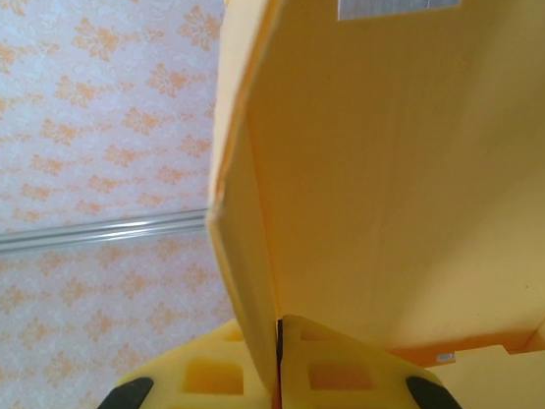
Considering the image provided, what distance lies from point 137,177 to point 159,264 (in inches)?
7.64

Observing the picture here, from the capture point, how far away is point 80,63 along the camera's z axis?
1.536 ft

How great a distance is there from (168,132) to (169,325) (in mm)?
359

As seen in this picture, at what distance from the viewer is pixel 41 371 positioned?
2.273ft

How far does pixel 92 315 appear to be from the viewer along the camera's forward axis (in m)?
0.737

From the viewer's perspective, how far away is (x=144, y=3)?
0.408 m

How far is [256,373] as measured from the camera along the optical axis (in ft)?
0.217

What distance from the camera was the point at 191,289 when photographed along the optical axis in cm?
74.8

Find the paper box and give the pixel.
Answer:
[394,173]

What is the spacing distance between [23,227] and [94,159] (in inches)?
11.41

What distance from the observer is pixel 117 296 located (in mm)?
752

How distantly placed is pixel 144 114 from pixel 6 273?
0.504 m

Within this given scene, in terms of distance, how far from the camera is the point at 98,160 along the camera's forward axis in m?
0.633

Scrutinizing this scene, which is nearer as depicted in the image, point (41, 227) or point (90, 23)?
point (90, 23)

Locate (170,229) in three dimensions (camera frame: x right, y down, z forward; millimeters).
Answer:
(-210, 51, 798)

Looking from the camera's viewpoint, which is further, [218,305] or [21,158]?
[218,305]

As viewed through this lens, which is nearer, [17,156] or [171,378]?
[171,378]

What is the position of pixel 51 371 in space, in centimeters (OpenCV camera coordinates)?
(-39.1, 29.4, 69.2)
